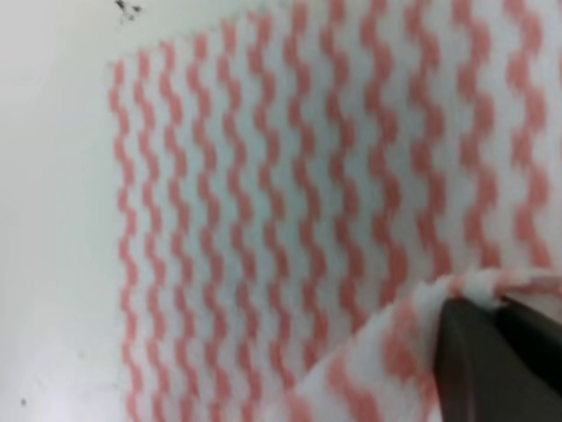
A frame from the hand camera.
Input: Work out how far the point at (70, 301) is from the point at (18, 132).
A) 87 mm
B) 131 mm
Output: A
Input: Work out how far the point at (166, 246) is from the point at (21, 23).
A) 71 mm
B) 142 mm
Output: B
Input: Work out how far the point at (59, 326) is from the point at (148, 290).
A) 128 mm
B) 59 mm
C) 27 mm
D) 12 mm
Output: B
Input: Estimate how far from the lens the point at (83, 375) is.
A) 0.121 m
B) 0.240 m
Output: B
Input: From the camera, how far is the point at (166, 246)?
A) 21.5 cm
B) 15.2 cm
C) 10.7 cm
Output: A
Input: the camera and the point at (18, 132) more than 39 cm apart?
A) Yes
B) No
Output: B
